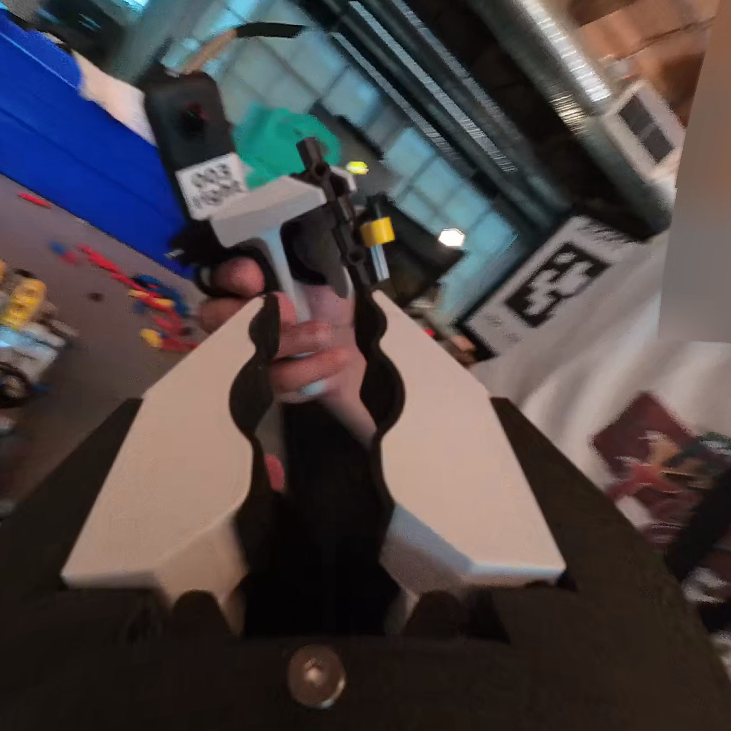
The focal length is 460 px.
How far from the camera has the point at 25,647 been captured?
5.3cm

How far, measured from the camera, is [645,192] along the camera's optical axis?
3998 mm

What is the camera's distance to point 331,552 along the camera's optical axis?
27.1 cm

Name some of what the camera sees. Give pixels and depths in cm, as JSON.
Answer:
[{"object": "small yellow bushing", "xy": [375, 232], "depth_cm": 15.8}, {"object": "blue plastic bin", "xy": [28, 118], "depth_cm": 36.1}, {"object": "grey table", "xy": [70, 243], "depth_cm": 37.0}]

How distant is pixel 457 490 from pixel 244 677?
42mm

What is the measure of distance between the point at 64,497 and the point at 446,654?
6.0 centimetres

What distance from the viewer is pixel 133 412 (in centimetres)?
8.7

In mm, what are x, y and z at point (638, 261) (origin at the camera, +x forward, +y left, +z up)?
(383, -209, 83)

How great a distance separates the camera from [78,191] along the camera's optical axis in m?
0.410

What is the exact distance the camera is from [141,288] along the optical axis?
392mm

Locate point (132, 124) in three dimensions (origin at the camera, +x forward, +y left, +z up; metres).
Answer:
(0.408, 0.221, 0.227)

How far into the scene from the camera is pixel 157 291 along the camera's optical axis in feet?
1.366

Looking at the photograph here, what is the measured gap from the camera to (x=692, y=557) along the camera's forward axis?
0.240 metres

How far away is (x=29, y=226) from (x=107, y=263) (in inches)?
2.46
